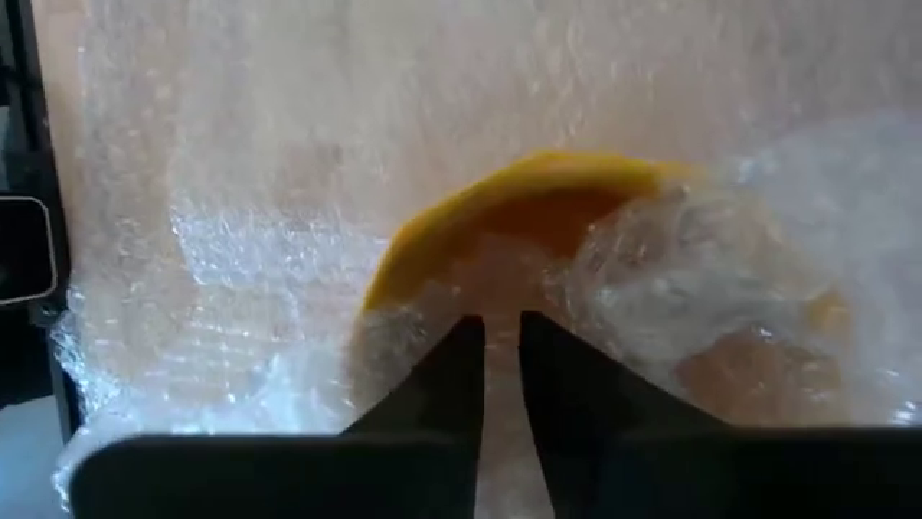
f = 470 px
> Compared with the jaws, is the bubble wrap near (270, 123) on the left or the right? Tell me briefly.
Pretty sure it's left.
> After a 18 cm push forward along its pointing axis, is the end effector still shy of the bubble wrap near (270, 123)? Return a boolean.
False
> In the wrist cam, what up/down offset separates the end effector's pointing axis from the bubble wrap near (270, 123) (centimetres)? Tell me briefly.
Just 4.2 cm up.
